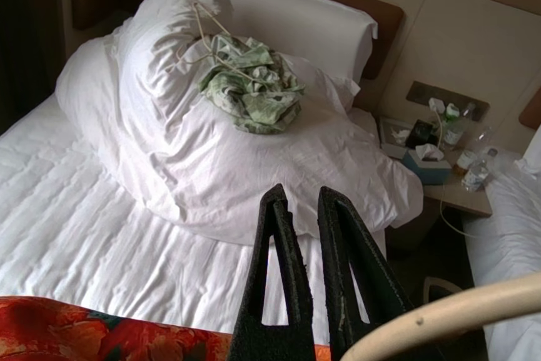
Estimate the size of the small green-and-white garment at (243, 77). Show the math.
True size ≈ 28.9 cm
Edge pixels: (210, 44), (289, 123)
Size in pixels = √((289 − 210)² + (123 − 44)²) = 112 px
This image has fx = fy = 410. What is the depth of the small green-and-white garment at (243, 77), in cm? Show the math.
Distance = focal length × true size ÷ size in pixels = 410 × 28.9 ÷ 112 = 105.8 cm
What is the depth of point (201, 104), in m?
1.004
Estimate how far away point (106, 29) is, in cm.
154.8
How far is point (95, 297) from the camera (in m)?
0.892
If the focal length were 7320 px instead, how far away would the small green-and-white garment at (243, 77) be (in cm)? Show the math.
Distance = focal length × true size ÷ size in pixels = 7320 × 28.9 ÷ 112 = 1888.8 cm
